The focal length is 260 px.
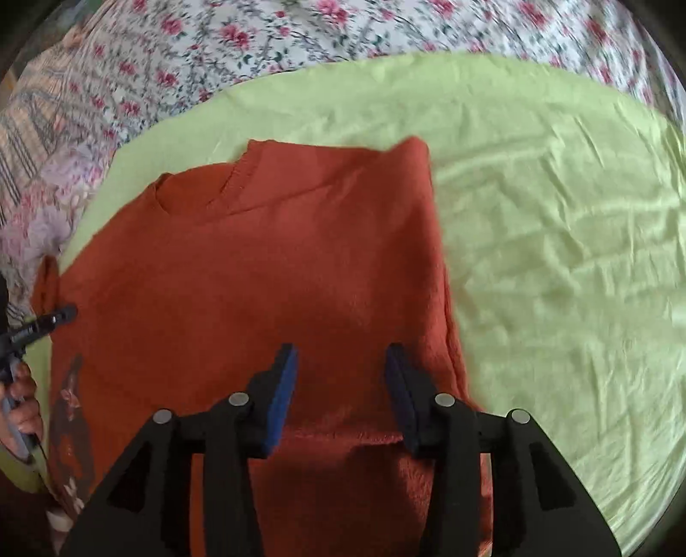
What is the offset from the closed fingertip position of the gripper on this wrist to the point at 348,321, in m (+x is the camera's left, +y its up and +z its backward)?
(-0.004, 0.017, -0.012)

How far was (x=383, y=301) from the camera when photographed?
0.139m

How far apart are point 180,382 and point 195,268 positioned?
9.1cm

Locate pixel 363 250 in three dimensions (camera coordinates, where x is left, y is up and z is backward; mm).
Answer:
(-15, 20, -161)

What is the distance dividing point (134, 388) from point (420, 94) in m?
0.379

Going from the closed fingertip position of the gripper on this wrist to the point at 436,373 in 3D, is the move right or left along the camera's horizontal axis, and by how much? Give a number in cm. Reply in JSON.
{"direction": "right", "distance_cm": 4.2}

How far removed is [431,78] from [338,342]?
0.302 meters

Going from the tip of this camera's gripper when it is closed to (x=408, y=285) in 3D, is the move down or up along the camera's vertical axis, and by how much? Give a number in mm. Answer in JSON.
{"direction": "up", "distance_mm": 35}

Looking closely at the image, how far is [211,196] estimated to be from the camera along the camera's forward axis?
22.8cm

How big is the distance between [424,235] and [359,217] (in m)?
0.049

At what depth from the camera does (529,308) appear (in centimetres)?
11.7

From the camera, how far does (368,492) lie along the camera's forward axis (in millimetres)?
91

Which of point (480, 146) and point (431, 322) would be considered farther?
point (480, 146)

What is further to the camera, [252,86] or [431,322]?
[252,86]

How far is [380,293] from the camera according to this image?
0.142 m

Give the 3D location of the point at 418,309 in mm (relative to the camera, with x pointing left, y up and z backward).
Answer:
(-39, -12, -126)

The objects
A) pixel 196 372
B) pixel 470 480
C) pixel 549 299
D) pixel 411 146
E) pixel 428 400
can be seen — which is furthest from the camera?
pixel 411 146

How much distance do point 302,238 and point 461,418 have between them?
6.01 inches

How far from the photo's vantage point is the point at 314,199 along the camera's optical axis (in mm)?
201

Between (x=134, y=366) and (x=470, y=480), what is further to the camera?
(x=134, y=366)

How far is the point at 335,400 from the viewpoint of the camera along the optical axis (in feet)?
0.384

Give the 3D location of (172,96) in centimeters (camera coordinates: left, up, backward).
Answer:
(29.6, 33.3, -30.7)

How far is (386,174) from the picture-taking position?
0.576 feet

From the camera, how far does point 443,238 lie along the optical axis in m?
0.159

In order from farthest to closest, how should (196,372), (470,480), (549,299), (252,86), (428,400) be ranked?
(252,86), (196,372), (549,299), (428,400), (470,480)

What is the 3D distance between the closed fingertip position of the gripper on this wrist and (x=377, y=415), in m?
0.035

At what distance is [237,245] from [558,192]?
254mm
